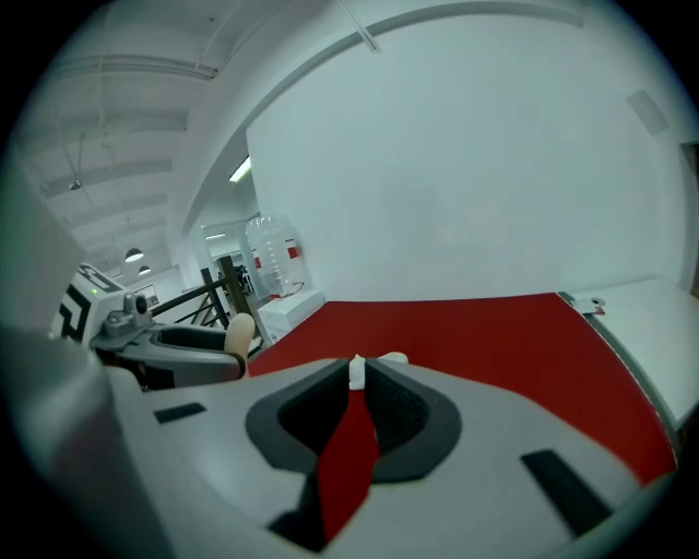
(1) Estimate the camera's range to pixel <244, 224>. Answer in cm.
Solution: approximately 368.5 centimeters
(2) Depth to pixel <343, 319>, please. Answer in cm.
Solution: approximately 72.1 centimeters
(3) What distance separates pixel <435, 319> from the camera in cm?
Solution: approximately 55.4 centimeters
(4) depth of pixel <335, 198>
Answer in cm.
Solution: approximately 72.6 centimeters
(5) Distance of pixel <360, 259> from the lens in cm?
Solution: approximately 77.3 centimeters
